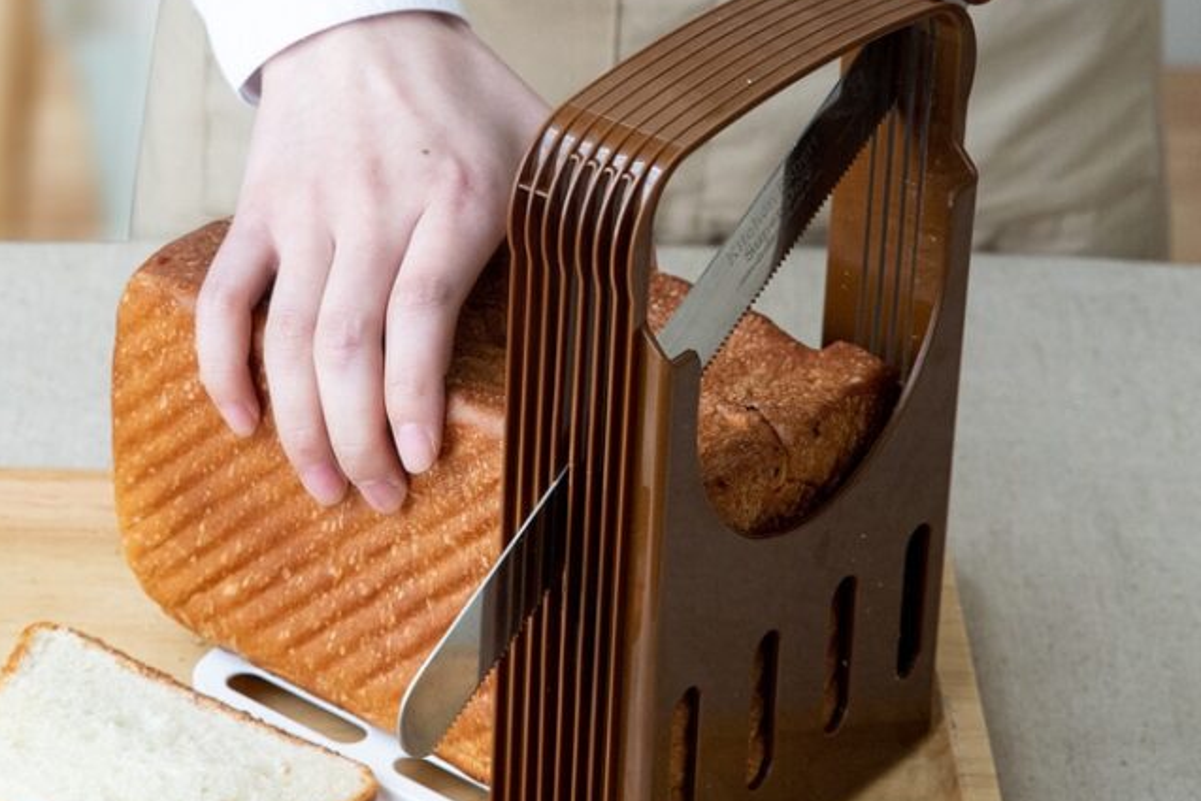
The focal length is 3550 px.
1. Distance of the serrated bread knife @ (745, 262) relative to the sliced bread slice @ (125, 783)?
0.206 m
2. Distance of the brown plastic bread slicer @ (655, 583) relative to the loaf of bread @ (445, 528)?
0.088 m
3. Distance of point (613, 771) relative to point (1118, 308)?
0.421 m
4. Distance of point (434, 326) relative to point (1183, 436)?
0.358 m
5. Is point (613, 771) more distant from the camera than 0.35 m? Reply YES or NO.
YES
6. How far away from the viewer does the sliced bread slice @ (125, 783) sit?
0.890 m
